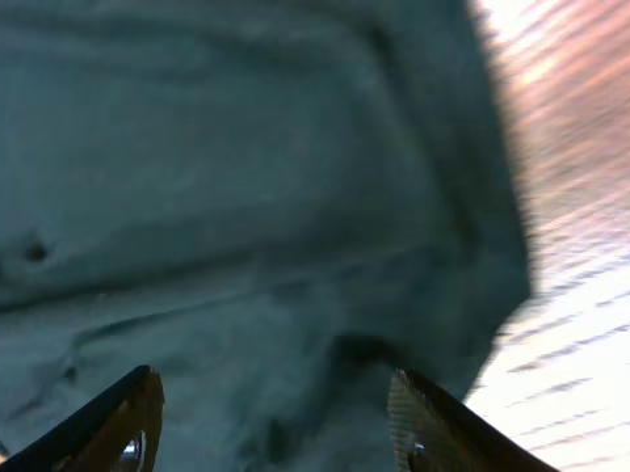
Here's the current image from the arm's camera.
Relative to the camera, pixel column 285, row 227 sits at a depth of 6.7 inches.
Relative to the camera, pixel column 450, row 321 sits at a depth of 6.3 inches.
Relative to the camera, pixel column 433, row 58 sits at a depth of 5.2 inches.
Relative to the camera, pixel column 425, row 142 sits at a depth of 5.6 inches.
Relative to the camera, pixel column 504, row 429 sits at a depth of 6.6 inches.
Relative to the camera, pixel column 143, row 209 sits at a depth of 7.5 inches.
